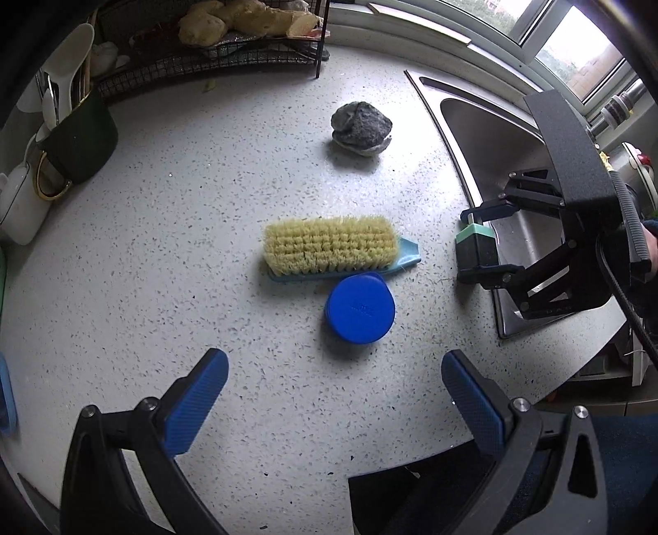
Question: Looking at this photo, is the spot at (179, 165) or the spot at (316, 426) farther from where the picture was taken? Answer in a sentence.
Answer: Of the spot at (179, 165) and the spot at (316, 426), the one with the larger depth is the spot at (179, 165).

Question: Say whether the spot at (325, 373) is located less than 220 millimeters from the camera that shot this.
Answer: yes

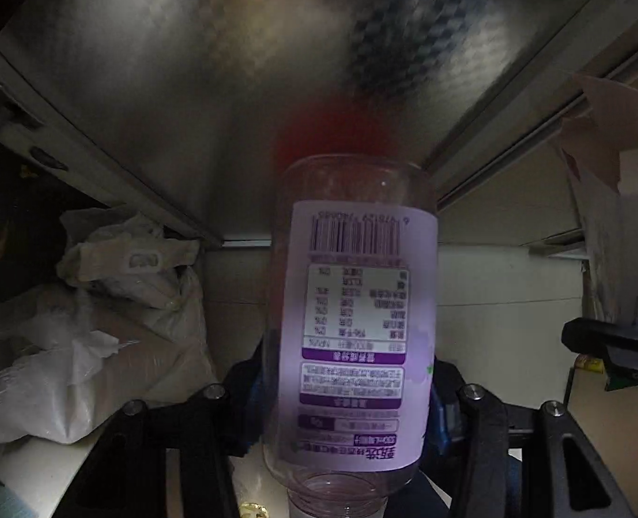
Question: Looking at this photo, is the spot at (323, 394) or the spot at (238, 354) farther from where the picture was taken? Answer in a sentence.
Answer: Of the spot at (323, 394) and the spot at (238, 354), the one with the larger depth is the spot at (238, 354).

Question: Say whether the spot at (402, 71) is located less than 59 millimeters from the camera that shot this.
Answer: no

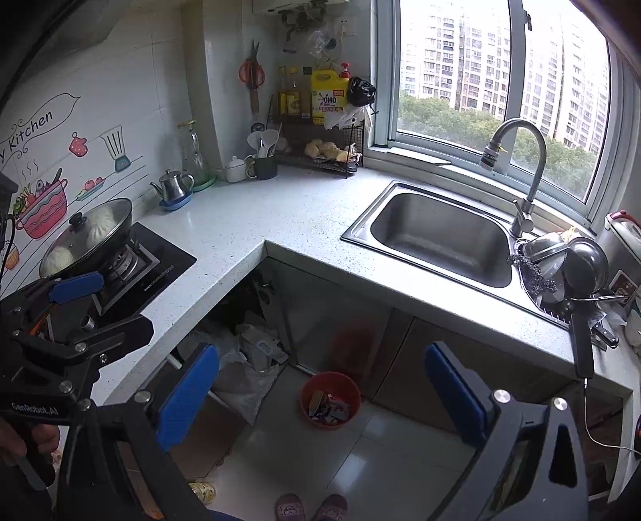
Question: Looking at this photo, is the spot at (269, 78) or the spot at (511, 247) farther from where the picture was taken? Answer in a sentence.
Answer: Of the spot at (269, 78) and the spot at (511, 247), the one with the larger depth is the spot at (269, 78).

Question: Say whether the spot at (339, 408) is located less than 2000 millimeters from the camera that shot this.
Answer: yes

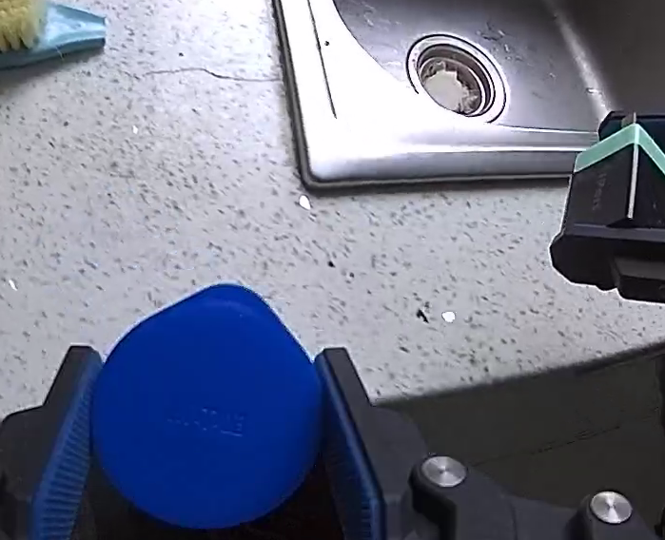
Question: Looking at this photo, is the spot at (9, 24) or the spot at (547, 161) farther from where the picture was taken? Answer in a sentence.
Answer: Of the spot at (9, 24) and the spot at (547, 161), the one with the larger depth is the spot at (547, 161).

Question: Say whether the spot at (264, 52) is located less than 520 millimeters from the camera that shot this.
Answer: yes

